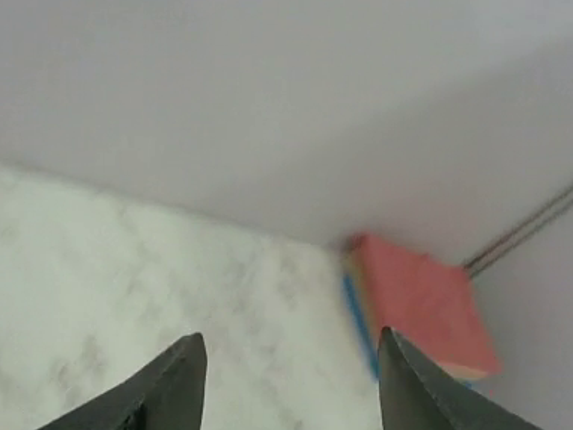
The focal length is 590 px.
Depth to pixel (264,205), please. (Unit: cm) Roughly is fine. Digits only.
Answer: 88
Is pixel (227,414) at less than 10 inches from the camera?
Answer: No.
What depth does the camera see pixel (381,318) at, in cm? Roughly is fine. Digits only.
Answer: 85
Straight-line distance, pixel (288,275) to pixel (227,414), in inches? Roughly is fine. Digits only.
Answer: 11
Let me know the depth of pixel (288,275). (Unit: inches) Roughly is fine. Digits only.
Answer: 35
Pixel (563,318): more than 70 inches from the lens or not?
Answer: No.
